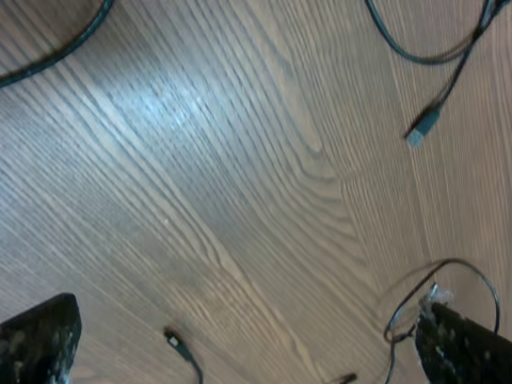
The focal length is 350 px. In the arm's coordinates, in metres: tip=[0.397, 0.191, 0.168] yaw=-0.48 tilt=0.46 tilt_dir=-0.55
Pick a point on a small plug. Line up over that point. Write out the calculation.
Small plug: pixel (428, 117)
Going straight down, the gripper lands at: (138, 133)
Gap right in the image: about 0.274 m
Gap up in the image: about -0.018 m (as if seen from straight overhead; perspective puts the point's pixel above the landing spot)
Image right, in the arm's axes = (cos(yaw), sin(yaw)) = (cos(-0.48), sin(-0.48)) = (0.887, -0.462)
Image up, in the arm's axes = (-sin(yaw), cos(yaw)) = (0.462, 0.887)
Move = gap right * image right + gap up * image up = 0.274 * (0.887, -0.462) + (-0.018) * (0.462, 0.887) = (0.235, -0.143) m
Goal = tip + move = (0.397, 0.191) + (0.235, -0.143) = (0.632, 0.048) m
Length of the move = sqrt(0.235^2 + (-0.143)^2) = 0.275 m
Lined up already (within 0.02 m)? 0.275 >= 0.02, so no
